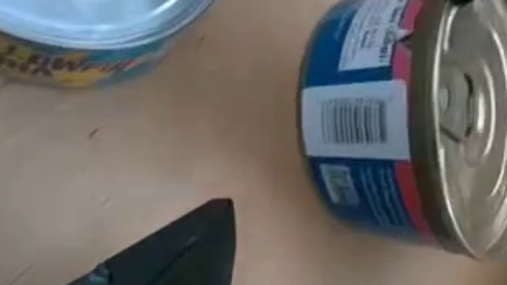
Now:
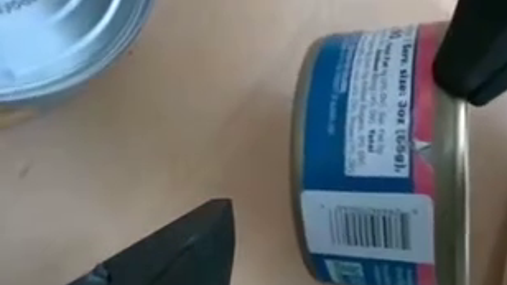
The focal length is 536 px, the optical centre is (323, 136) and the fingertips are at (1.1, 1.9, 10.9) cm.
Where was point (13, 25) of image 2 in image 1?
out of view
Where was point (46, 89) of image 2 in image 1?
[120, 45]
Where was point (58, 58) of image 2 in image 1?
[135, 22]
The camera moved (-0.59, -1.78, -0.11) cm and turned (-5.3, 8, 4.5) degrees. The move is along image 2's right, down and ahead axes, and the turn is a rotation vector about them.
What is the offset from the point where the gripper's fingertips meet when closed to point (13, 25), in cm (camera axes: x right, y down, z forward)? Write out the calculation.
In image 1: out of view, so can't triangulate
Estimated depth ≈ 11.8 cm
Right of the camera = (x - centre x) × depth / focal length = (13 - 323) × 11.8 / 536 = -6.8 cm
Down from the camera = (y - centre y) × depth / focal length = (25 - 136) × 11.8 / 536 = -2.4 cm
Offset = (right, down, depth) - fingertips = (-6.8, -2.4, 11.8) - (1.1, 1.9, 10.9) = (-7.9, -4.3, 0.9) cm
Between the fingers? no
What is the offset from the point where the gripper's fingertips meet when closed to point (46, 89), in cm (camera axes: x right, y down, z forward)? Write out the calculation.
In image 1: (120, 45)
Lens distortion: small
Without the rotation = (120, 45) rotated by (5.3, -8, -4.5) degrees = (15, 6)
Parallax in y = 6 - 89 = -83 px
Pixels from centre = 6 - 136 = -130 px
Depth = (focal length × move down - pixels from centre × move ahead) / parallax = (536 × (-1.78) - (-130) × (-0.11)) / (-83) = (-954.08 - 14.3) / (-83) = -968.38 / (-83) = 11.7 cm
Right of the camera = (x - centre x) × depth / focal length = (46 - 323) × 11.7 / 536 = -6.0 cm
Down from the camera = (y - centre y) × depth / focal length = (89 - 136) × 11.7 / 536 = -1.0 cm
Offset = (right, down, depth) - fingertips = (-6.0, -1.0, 11.7) - (1.1, 1.9, 10.9) = (-7.1, -2.9, 0.8) cm
Between the fingers? no
